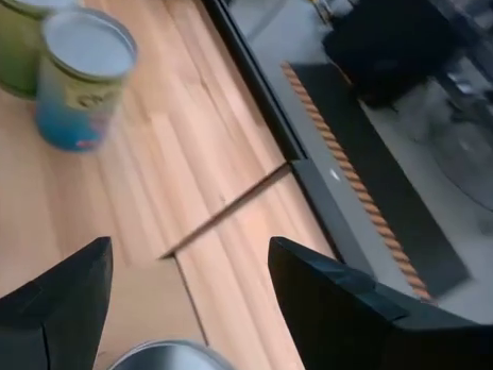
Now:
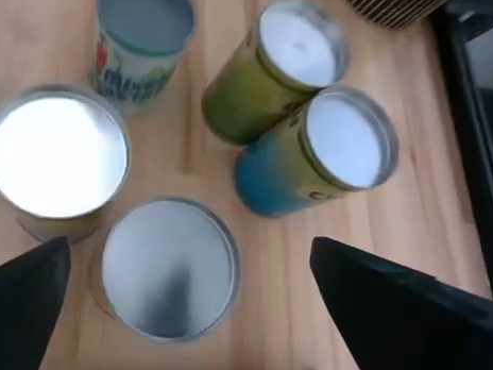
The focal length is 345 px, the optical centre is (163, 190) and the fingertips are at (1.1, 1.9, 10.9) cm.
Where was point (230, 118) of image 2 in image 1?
[10, 68]
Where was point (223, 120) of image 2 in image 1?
[8, 73]
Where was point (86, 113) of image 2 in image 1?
out of view
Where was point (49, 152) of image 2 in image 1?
out of view
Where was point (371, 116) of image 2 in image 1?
[107, 26]
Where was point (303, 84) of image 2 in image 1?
[33, 6]
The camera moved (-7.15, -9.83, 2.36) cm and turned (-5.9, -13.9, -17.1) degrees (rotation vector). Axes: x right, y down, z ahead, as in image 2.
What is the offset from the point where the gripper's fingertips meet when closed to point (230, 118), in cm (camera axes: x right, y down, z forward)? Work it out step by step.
Same point in image 1: (10, 68)
Lens distortion: small
Without the rotation = (10, 68) rotated by (5.9, 13.9, 17.1) degrees = (142, 8)
Disparity in y = 8 − 118 = -110 px
Pixels from centre = 8 − 190 = -182 px
Depth = (focal length × move down − pixels from centre × move ahead) ÷ disparity = (345 × (-9.83) − (-182) × 2.36) ÷ (-110) = (-3391.35 − (-429.52)) ÷ (-110) = -2961.83 ÷ (-110) = 26.9 cm
Right of the camera = (x − centre x) × depth ÷ focal length = (230 − 163) × 26.9 ÷ 345 = 5.2 cm
Down from the camera = (y − centre y) × depth ÷ focal length = (118 − 190) × 26.9 ÷ 345 = -5.6 cm
Offset = (right, down, depth) − fingertips = (5.2, -5.6, 26.9) − (1.1, 1.9, 10.9) = (4.1, -7.5, 16.0) cm
Between the fingers? no
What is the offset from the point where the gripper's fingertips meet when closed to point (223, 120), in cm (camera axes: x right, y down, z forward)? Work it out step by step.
Same point in image 1: (8, 73)
Lens distortion: small
Without the rotation = (8, 73) rotated by (5.9, 13.9, 17.1) degrees = (139, 13)
Disparity in y = 13 − 120 = -107 px
Pixels from centre = 13 − 190 = -177 px
Depth = (focal length × move down − pixels from centre × move ahead) ÷ disparity = (345 × (-9.83) − (-177) × 2.36) ÷ (-107) = (-3391.35 − (-417.72)) ÷ (-107) = -2973.63 ÷ (-107) = 27.8 cm
Right of the camera = (x − centre x) × depth ÷ focal length = (223 − 163) × 27.8 ÷ 345 = 4.8 cm
Down from the camera = (y − centre y) × depth ÷ focal length = (120 − 190) × 27.8 ÷ 345 = -5.6 cm
Offset = (right, down, depth) − fingertips = (4.8, -5.6, 27.8) − (1.1, 1.9, 10.9) = (3.7, -7.5, 16.9) cm
Between the fingers? no
